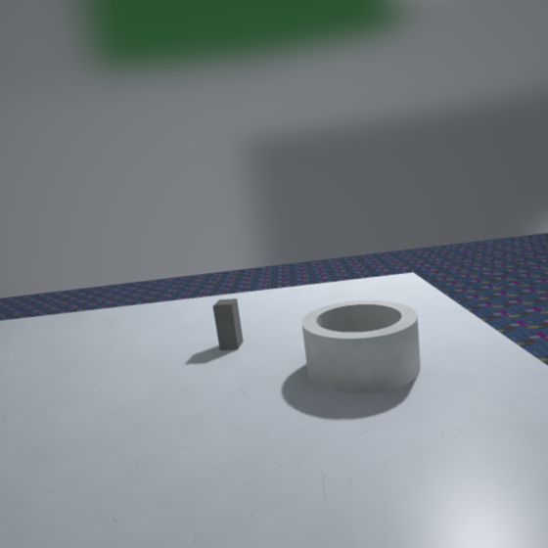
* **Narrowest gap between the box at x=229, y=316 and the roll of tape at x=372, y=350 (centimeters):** 9.3 cm
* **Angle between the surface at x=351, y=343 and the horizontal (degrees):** 88 deg
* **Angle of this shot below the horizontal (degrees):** 12 deg
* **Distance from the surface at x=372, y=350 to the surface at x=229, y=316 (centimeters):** 18.1 cm
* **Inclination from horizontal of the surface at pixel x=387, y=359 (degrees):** 90 deg
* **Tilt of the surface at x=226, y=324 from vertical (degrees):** 0 deg
